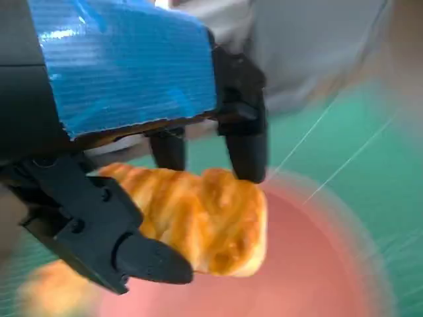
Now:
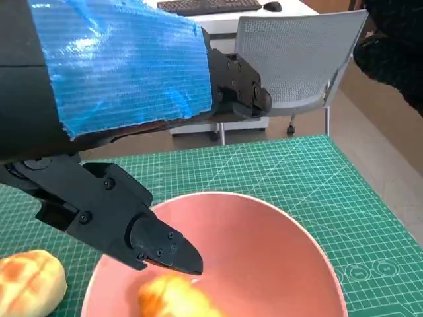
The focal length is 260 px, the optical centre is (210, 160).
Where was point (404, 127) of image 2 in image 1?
out of view
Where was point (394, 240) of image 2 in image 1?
out of view
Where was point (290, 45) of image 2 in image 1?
[315, 10]
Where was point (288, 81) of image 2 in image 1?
[319, 50]
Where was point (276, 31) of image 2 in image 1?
out of view
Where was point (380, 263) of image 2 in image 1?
out of view
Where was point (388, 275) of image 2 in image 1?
out of view
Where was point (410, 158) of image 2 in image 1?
out of view
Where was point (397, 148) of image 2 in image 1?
out of view
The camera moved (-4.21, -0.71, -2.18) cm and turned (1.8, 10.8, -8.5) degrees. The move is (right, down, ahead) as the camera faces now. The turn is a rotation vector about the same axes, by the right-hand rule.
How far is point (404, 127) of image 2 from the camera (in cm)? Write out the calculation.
In image 1: out of view, so can't triangulate
Estimated depth ≈ 172.0 cm
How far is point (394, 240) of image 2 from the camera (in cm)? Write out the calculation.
In image 1: out of view, so can't triangulate
Estimated depth ≈ 33.0 cm
